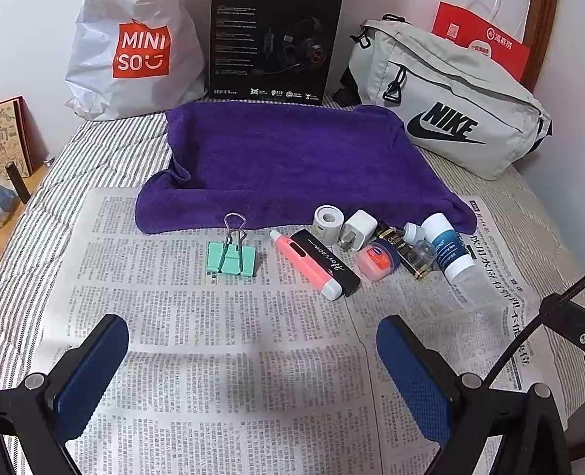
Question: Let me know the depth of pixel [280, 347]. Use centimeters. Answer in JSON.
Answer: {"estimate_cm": 21.8}

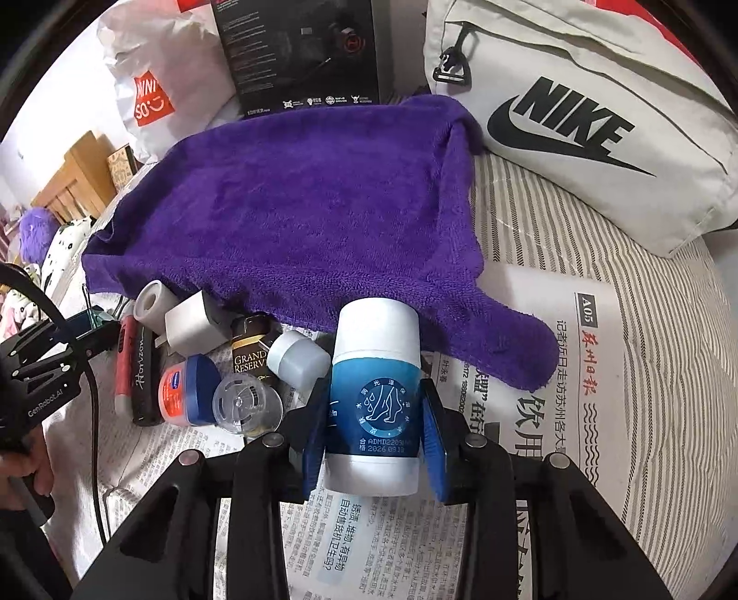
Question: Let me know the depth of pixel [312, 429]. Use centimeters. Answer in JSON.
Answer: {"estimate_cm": 8.0}

